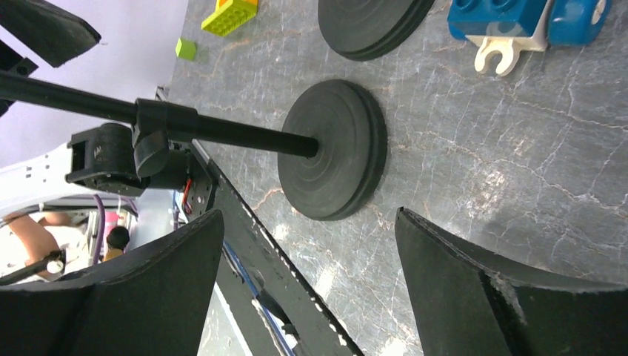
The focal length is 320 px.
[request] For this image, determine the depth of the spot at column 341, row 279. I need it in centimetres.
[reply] 25.0 cm
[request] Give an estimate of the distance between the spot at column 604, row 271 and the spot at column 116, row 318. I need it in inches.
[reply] 7.1 in
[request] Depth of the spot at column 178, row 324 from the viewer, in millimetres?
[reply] 97 mm
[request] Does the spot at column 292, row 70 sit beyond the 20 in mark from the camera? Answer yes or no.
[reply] no
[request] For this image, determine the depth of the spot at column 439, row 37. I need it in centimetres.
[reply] 20.0 cm
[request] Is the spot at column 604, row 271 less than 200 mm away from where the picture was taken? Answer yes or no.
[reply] yes
